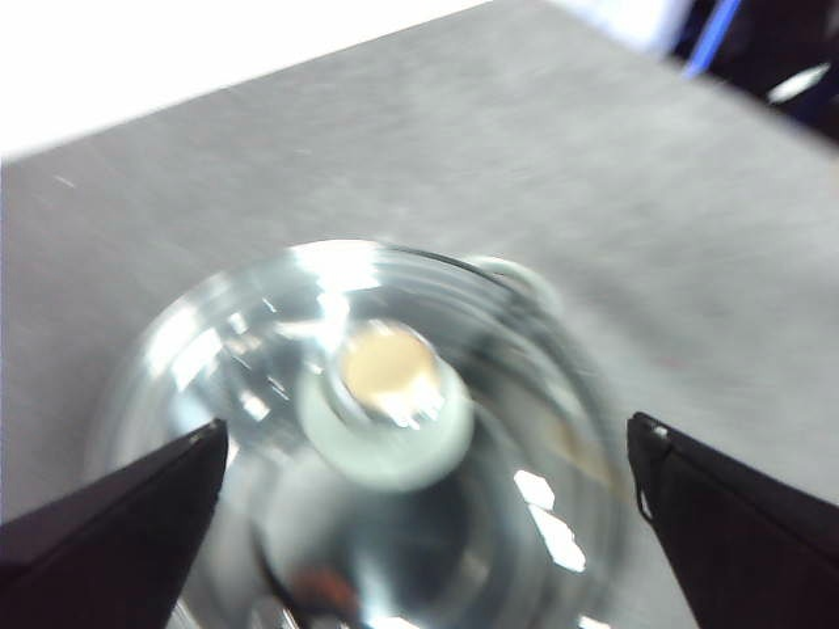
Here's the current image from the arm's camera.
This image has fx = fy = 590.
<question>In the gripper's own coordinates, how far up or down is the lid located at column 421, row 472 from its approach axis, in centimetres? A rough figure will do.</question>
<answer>8 down</answer>
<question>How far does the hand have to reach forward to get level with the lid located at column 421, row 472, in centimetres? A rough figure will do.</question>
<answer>9</answer>
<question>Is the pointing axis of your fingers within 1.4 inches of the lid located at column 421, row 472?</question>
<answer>Nope</answer>
